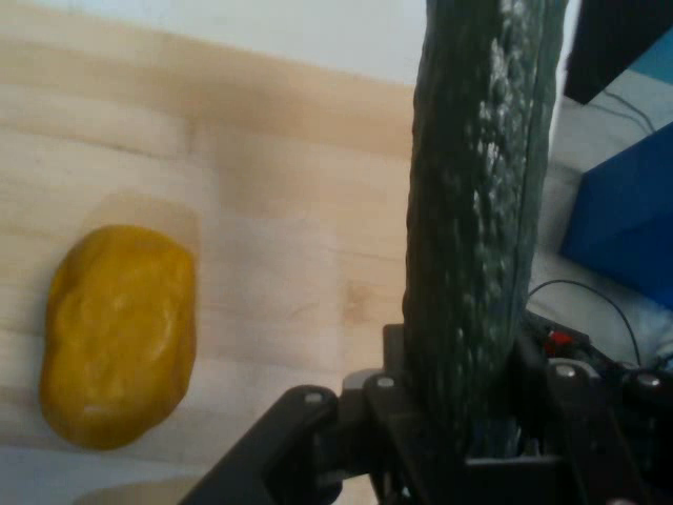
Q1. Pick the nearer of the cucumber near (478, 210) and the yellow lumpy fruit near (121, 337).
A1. That's the cucumber.

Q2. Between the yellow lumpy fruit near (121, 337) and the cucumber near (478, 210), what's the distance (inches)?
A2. 6.8 inches

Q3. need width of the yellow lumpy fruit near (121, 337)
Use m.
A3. Around 0.061 meters, I'd say.

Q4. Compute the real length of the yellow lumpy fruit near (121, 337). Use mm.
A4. Probably 94 millimeters.

